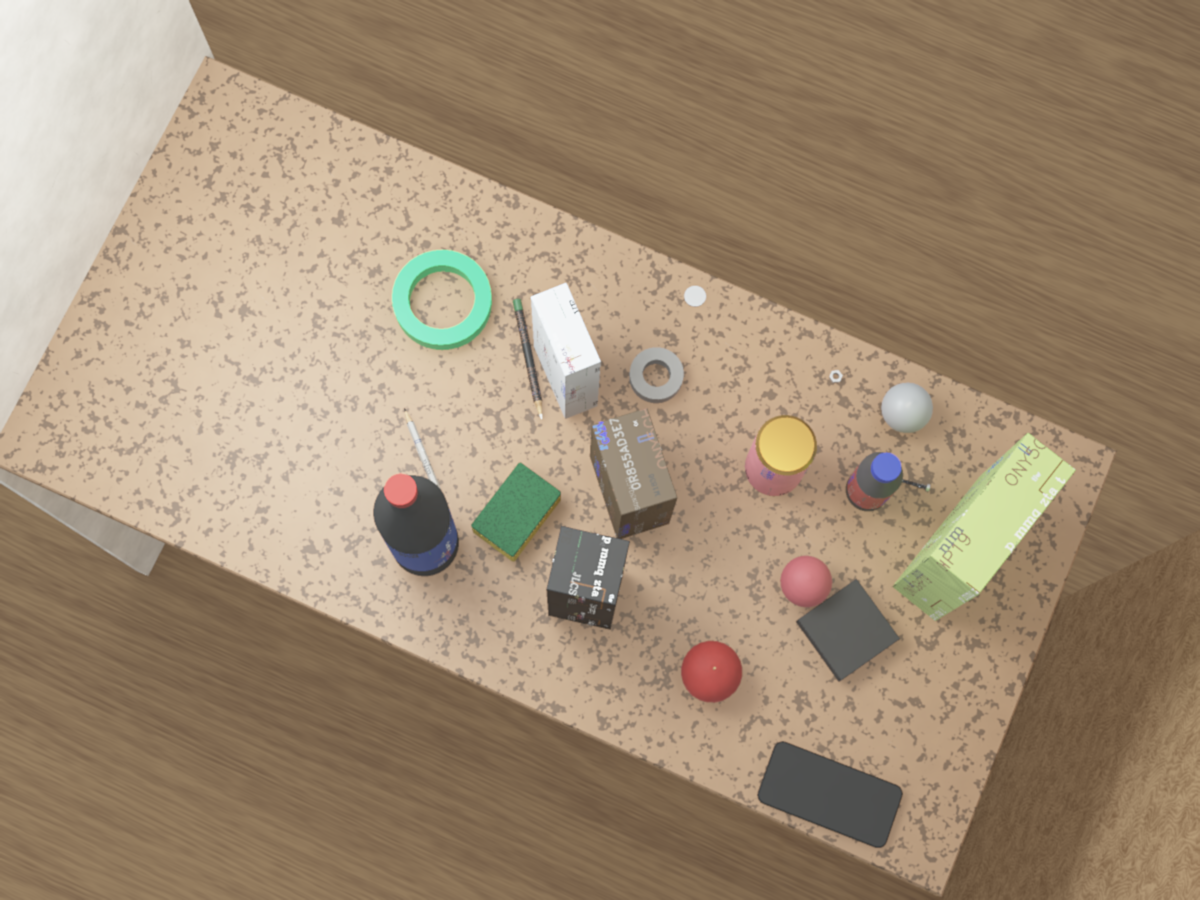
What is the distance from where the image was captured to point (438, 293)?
2.031 meters

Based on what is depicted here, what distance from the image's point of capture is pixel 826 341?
2027 mm

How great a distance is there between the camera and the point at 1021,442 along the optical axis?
5.853ft

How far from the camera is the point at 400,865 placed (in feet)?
8.772

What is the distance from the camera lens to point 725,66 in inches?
116.93

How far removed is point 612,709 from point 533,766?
813 millimetres

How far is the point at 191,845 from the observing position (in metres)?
2.674

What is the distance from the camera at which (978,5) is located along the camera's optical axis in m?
3.003

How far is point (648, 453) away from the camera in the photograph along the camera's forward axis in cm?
183.6

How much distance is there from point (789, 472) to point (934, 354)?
1.070 m

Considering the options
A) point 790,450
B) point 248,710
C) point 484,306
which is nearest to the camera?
point 790,450

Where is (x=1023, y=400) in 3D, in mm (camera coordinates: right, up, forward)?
(684, 80, 2852)

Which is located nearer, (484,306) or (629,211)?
(484,306)

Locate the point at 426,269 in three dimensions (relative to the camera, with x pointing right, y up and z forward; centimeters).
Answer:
(-19.8, 20.6, 201.5)

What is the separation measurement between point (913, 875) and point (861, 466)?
1.452 feet

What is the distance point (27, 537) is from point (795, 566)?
1401 mm

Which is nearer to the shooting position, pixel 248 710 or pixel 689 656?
pixel 689 656
